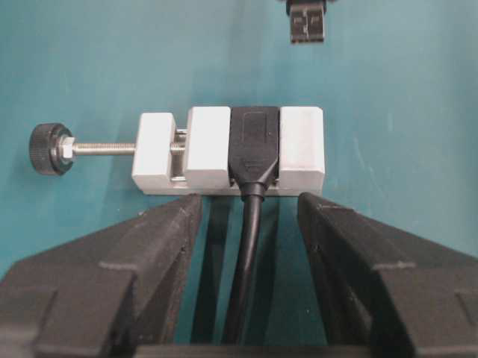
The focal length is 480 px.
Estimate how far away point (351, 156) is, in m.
0.172
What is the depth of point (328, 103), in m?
0.183
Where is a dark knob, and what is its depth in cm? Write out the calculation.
Pixel: (45, 156)
Edge pixels: (50, 123), (50, 174)
Apparent size = 174 - 123 = 51 px
True size ≈ 1.7 cm
Distance = focal length * true size / apparent size = 480 * 1.7 / 51 = 16.0 cm
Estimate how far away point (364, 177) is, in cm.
16.8
